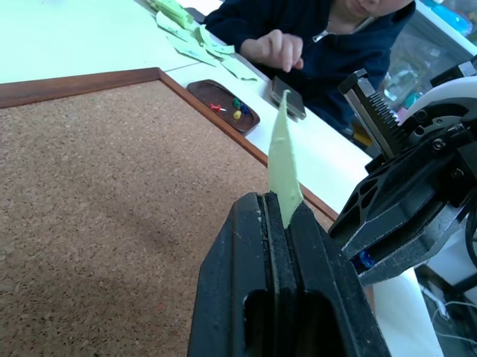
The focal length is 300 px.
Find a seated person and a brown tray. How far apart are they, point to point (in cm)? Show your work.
Seated person: at (328, 38), depth ~ 68.3 cm
Brown tray: at (205, 92), depth ~ 37.2 cm
Offset across the image ~ 34.1 cm
Depth offset = 68.3 - 37.2 = 31.1 cm
Total distance = sqrt(offset across the image**2 + depth offset**2) = sqrt(34.1**2 + 31.1**2) = 46.2 cm
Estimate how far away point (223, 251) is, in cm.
6.7
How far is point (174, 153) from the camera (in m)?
0.237
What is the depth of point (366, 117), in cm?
15.5
